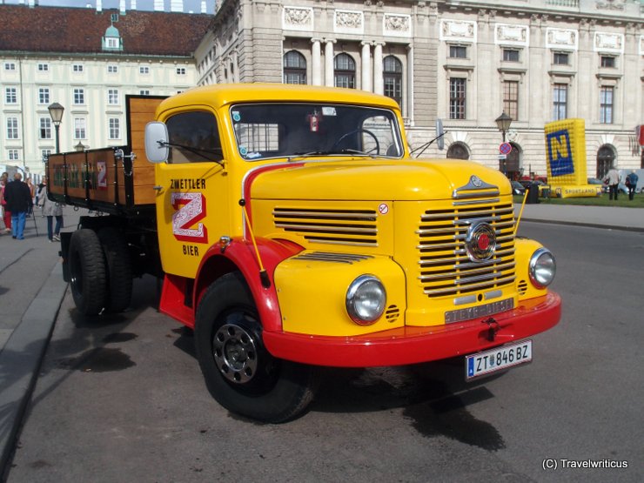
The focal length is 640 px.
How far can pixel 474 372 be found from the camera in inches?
158

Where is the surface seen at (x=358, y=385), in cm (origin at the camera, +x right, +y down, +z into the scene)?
(29, 114, 506)

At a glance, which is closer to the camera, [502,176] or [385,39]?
[502,176]

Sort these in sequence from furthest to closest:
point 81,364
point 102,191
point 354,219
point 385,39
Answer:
point 385,39, point 102,191, point 81,364, point 354,219

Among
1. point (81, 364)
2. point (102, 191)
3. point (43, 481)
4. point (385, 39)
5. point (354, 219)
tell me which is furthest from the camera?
point (385, 39)

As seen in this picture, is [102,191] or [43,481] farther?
[102,191]

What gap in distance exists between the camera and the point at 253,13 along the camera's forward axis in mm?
42625

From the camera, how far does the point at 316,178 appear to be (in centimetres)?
438

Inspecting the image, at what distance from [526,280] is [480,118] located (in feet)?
158

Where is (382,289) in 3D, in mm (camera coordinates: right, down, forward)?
(358, 283, 3771)

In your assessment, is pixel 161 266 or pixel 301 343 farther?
pixel 161 266

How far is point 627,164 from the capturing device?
5578 centimetres

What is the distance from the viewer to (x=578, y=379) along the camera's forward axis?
5.18 meters

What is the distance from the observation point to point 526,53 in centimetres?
5112

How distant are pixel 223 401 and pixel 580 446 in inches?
92.7

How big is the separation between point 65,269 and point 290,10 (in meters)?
39.5

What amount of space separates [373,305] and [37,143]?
68834 mm

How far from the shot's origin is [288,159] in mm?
5098

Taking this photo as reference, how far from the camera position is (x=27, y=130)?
6462cm

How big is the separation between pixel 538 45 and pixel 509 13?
374cm

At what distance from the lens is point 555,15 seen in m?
51.4

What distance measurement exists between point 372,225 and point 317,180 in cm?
54

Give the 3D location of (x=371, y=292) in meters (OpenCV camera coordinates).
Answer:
(0.29, 0.30, 3.72)
